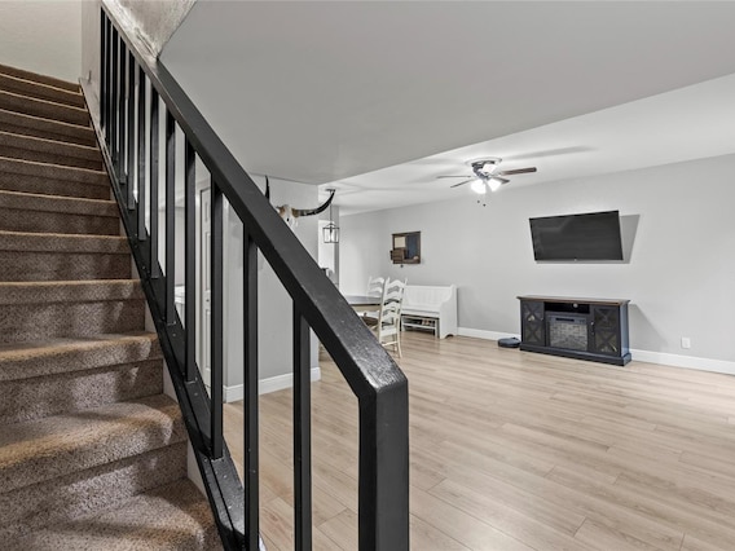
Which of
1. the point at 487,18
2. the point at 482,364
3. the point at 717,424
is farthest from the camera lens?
the point at 482,364

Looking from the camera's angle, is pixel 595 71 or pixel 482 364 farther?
pixel 482 364

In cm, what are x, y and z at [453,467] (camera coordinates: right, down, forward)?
(53, 119, 250)

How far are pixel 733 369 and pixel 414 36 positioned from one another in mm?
5121

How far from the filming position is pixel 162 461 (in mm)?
1137

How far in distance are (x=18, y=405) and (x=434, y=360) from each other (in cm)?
455

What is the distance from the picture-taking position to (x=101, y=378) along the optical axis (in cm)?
126

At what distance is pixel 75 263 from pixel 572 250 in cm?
553

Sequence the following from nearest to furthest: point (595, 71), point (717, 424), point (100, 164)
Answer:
point (595, 71), point (100, 164), point (717, 424)

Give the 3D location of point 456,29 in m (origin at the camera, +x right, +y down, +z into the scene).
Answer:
(0.34, -0.94, 1.55)

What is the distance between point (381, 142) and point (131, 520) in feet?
8.32

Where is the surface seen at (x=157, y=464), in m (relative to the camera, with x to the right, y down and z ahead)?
(-0.59, 0.53, 1.13)

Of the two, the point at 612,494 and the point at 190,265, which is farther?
the point at 612,494

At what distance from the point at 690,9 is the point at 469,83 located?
2.78 ft

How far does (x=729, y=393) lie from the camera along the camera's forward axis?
12.5ft

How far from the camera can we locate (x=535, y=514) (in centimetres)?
203

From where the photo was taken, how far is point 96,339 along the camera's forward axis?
135 centimetres

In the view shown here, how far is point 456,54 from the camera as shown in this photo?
5.67ft

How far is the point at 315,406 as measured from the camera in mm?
3561

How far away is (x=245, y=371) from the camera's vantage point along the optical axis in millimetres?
864

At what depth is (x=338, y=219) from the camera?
312 inches

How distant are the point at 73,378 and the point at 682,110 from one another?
4.14 meters

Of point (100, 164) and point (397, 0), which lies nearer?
point (397, 0)
